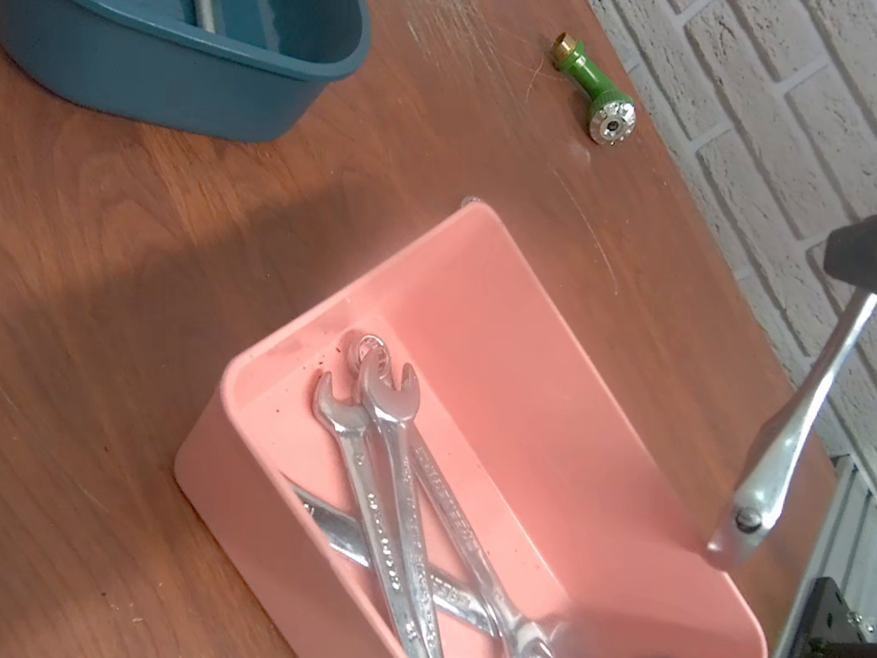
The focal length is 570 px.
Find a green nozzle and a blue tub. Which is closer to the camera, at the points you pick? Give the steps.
Green nozzle: pixel (609, 103), depth ≈ 51.3 cm
Blue tub: pixel (108, 43), depth ≈ 21.3 cm
Depths: 21.3 < 51.3
Answer: blue tub
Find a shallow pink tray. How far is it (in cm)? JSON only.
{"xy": [586, 531], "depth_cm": 28.7}
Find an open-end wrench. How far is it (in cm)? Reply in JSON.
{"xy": [344, 419], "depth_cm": 26.1}
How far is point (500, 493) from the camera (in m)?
0.305
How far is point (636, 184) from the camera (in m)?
0.542
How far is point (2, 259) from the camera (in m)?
0.207
